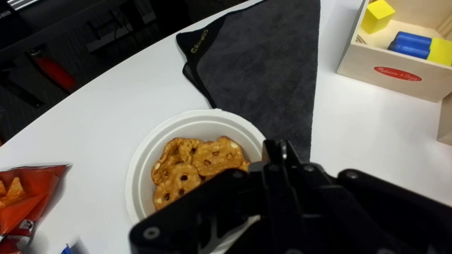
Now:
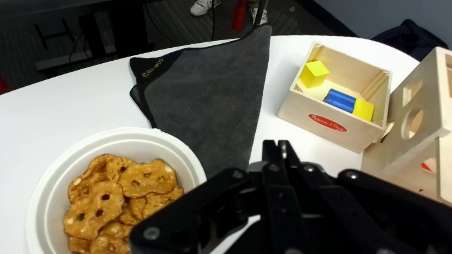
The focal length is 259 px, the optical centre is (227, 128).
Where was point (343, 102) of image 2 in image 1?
[415, 46]
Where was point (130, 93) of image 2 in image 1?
[183, 72]
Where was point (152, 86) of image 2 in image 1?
[202, 62]
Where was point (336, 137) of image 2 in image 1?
[408, 88]
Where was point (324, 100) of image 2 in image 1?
[391, 47]
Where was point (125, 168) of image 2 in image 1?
[195, 149]
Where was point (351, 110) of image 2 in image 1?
[426, 55]
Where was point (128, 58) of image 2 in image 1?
[174, 35]
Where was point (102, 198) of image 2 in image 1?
[181, 179]
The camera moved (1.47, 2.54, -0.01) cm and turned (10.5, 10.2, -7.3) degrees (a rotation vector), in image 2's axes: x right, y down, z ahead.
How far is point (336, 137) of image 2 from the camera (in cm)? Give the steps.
In image 1: (408, 88)
Lens distortion: small
With the camera's turn undone = (408, 88) rotated by (-10.5, -10.2, 7.3) degrees = (346, 155)
Disparity in y = 155 - 137 = 18 px
Pixels from centre = 155 - 128 = 27 px
Depth = (focal length * move down - pixels from centre * move ahead) / disparity = (259 * 2.54 - 27 * (-0.01)) / 18 = (657.86 - (-0.27)) / 18 = 658.13 / 18 = 36.6 cm
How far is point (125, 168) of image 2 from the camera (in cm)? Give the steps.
In image 1: (195, 149)
Lens distortion: small
With the camera's turn undone = (195, 149) rotated by (-10.5, -10.2, 7.3) degrees = (139, 192)
Disparity in y = 192 - 168 = 24 px
Pixels from centre = 192 - 128 = 64 px
Depth = (focal length * move down - pixels from centre * move ahead) / disparity = (259 * 2.54 - 64 * (-0.01)) / 24 = (657.86 - (-0.64)) / 24 = 658.5 / 24 = 27.4 cm
